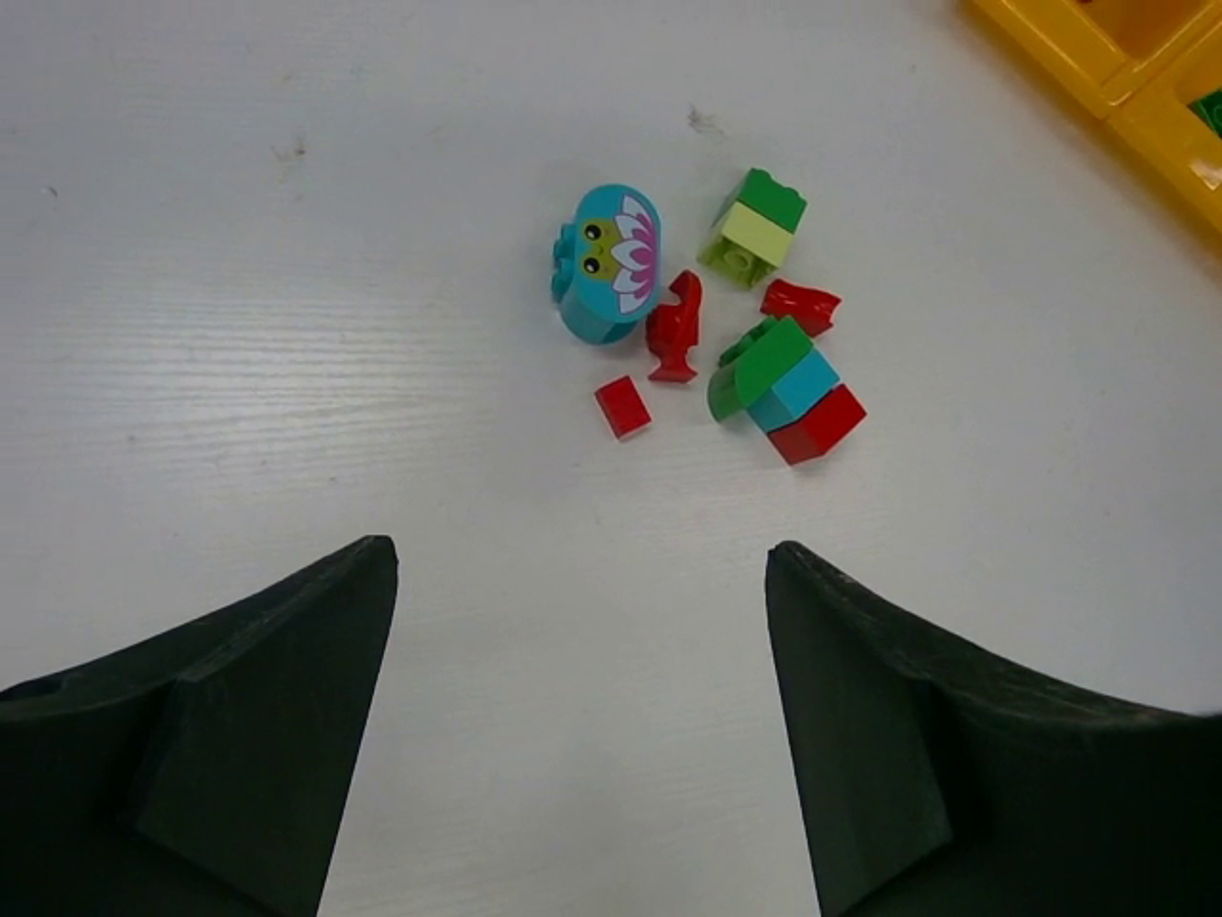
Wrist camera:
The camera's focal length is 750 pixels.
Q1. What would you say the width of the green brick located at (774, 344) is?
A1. Close to 25 mm.

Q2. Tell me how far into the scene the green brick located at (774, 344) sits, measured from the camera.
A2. The green brick located at (774, 344) sits about 331 mm away.

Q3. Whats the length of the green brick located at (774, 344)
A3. I make the green brick located at (774, 344) about 53 mm.

